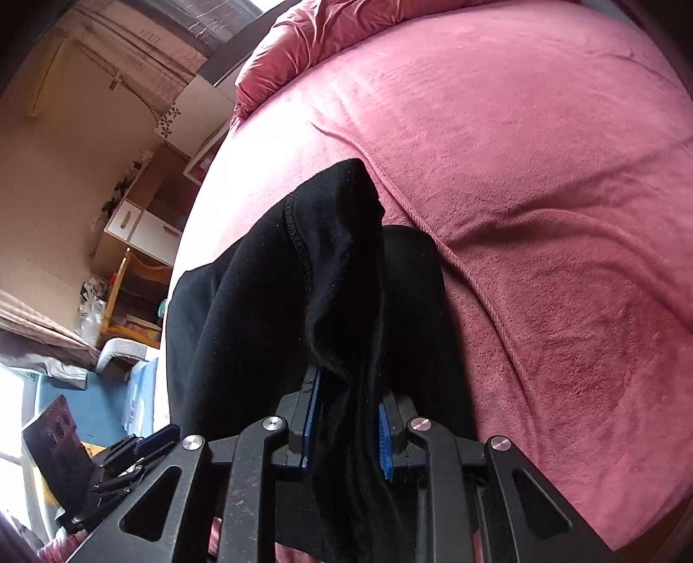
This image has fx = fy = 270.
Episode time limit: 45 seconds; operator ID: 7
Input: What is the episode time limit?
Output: 45 seconds
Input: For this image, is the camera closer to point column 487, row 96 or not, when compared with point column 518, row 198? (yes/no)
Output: no
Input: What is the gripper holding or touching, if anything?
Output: Black fabric
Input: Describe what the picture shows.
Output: A gripper with black jaws is working over a bed with a pink cover in a room with curtains, white drawers and a wooden chair.
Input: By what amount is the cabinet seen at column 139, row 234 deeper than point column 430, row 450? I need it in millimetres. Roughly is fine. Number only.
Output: 1191
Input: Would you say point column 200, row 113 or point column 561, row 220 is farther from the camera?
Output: point column 200, row 113
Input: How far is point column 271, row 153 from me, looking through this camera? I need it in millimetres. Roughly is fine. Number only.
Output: 474
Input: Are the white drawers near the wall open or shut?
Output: Shut
